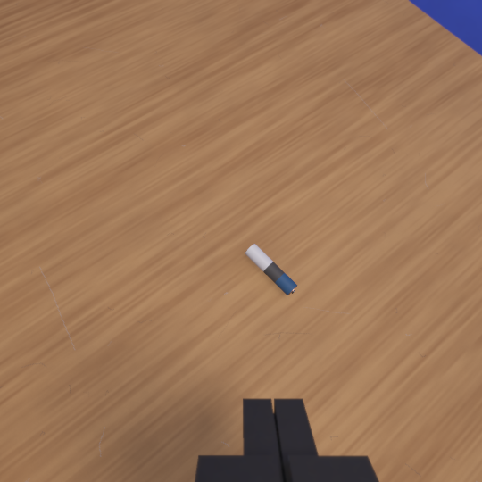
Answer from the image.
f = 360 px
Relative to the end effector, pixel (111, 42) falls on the left.
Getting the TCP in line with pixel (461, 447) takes 5.2 inches right and 3.8 inches down.
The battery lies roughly 5.8 inches from the fingertips.
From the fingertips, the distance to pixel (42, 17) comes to 16.4 inches.
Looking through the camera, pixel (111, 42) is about 13.6 inches away.
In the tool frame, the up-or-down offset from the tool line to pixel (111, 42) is 8.0 inches up.
